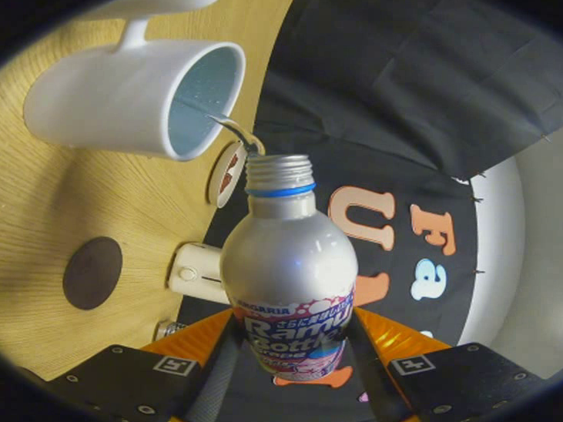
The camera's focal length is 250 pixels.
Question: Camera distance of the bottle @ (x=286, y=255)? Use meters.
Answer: Depth: 0.095 meters.

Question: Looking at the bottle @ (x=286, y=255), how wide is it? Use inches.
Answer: Close to 2.3 inches.

